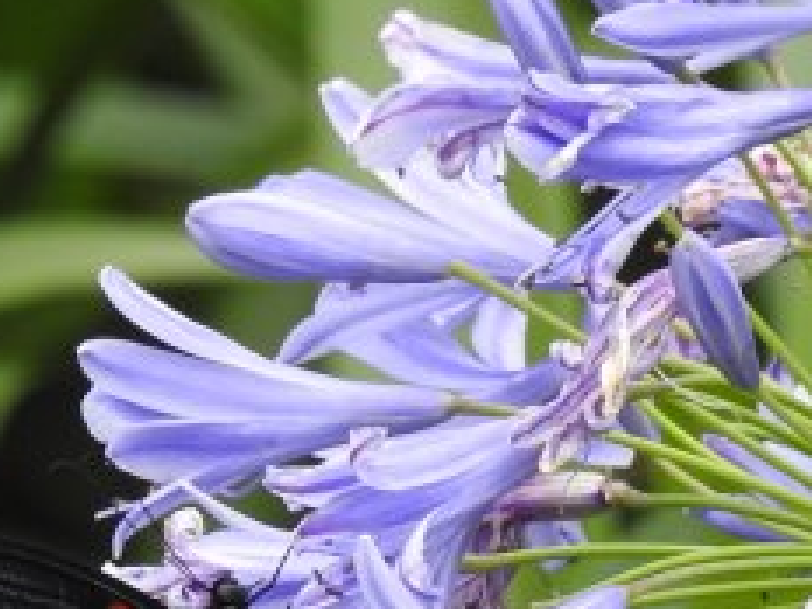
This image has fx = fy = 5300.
The depth of the purple agapanthus flower at (222, 400) is 24.0 inches.
Along the camera's viewing axis, the surface at (68, 586) is 25.6 inches out.
From the viewpoint of this photo, the surface at (131, 428) is 23.9 inches away.
